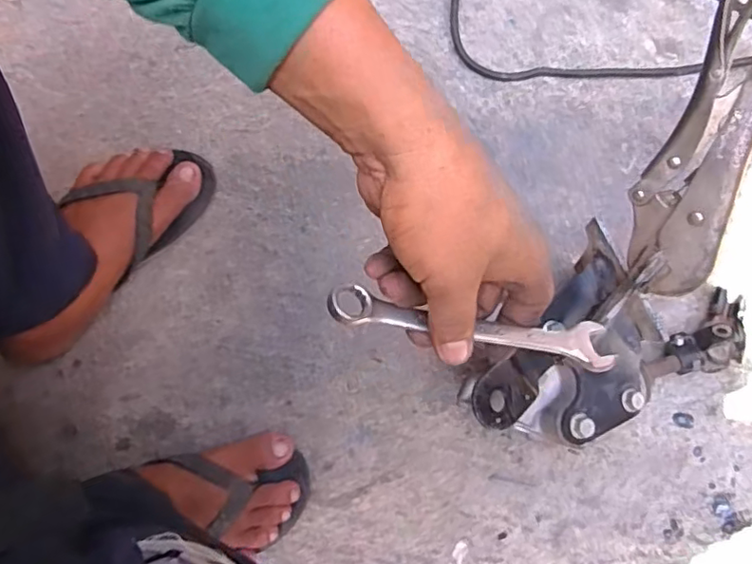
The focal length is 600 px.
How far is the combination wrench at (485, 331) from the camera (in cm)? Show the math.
Edge pixels: (326, 299), (614, 355)
Real size parallel to the image plane ≈ 15.5 cm
Size in the image = √((614 − 326)² + (355 − 299)²) = 293 px
Distance from the camera = focal length × real size / size in the image = 600 × 15.5 / 293 = 31.7 cm
